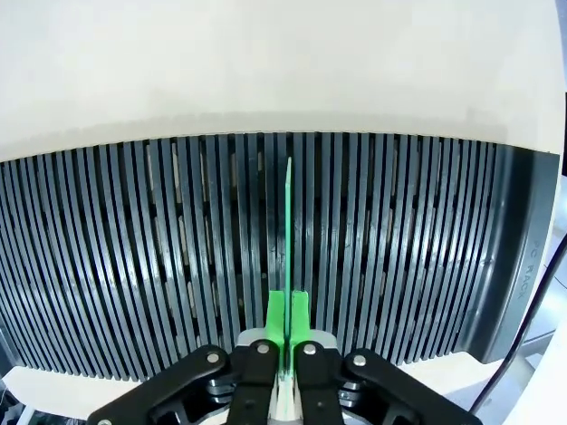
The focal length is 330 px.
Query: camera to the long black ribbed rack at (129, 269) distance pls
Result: It's about 18.4 cm away.
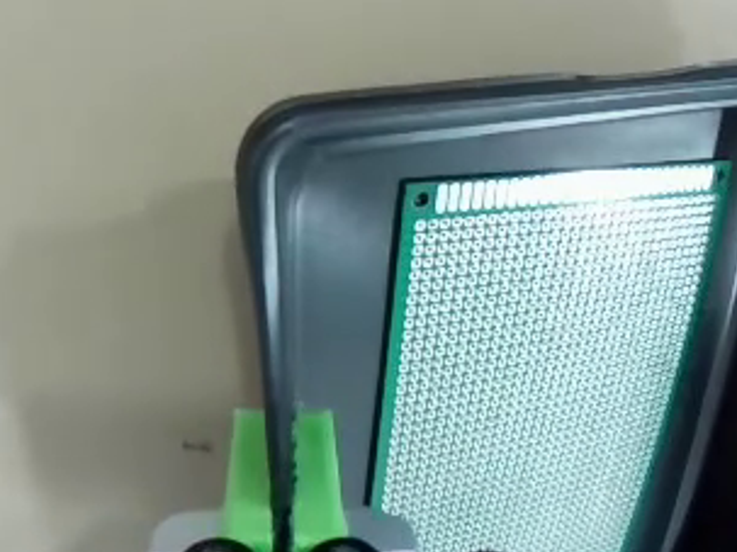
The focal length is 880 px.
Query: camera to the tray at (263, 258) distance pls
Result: It's about 11.0 cm away.
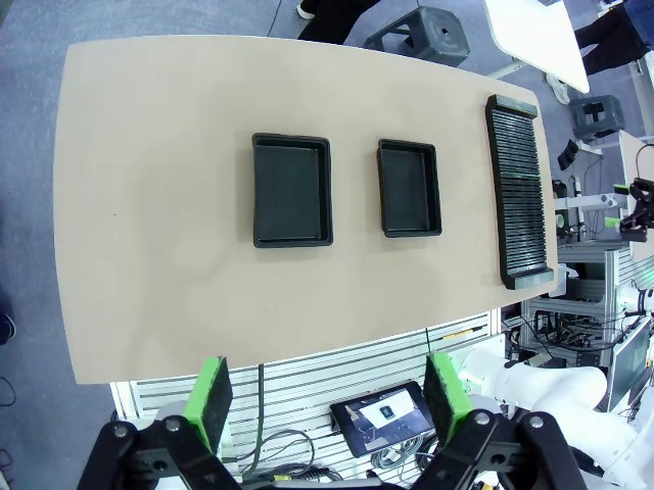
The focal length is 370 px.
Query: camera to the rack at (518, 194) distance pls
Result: It's about 83.7 cm away.
